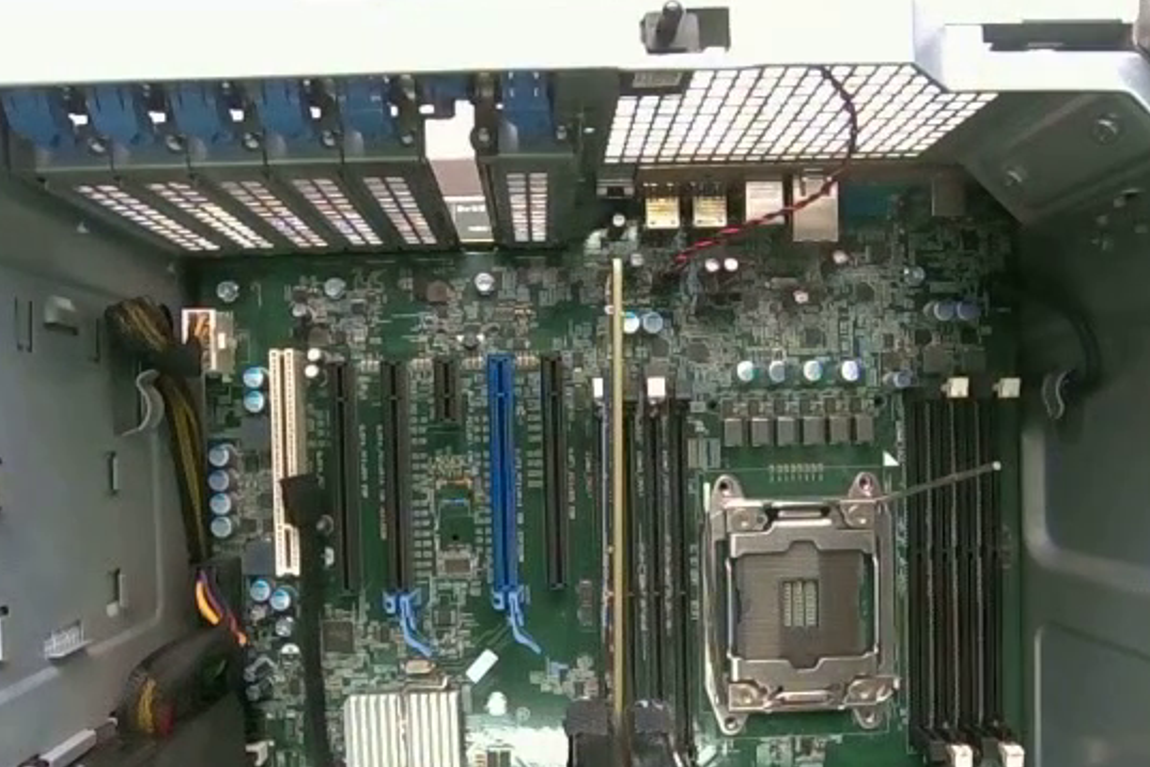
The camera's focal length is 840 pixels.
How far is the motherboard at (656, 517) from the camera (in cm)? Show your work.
Real span ~ 32.2 cm
Opposite edges: (209, 525), (1015, 511)
Span in pixels = sqrt((1015 - 209)**2 + (525 - 511)**2) = 806 px
Depth = focal length * real span / span in pixels = 840 * 32.2 / 806 = 33.6 cm
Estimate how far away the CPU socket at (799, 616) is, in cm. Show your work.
Real span ~ 8.4 cm
Opposite edges: (796, 499), (802, 710)
Span in pixels = sqrt((802 - 796)**2 + (710 - 499)**2) = 211 px
Depth = focal length * real span / span in pixels = 840 * 8.4 / 211 = 33.4 cm
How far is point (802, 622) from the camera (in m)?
0.338
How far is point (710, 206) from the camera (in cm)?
32.2
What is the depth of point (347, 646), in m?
0.336
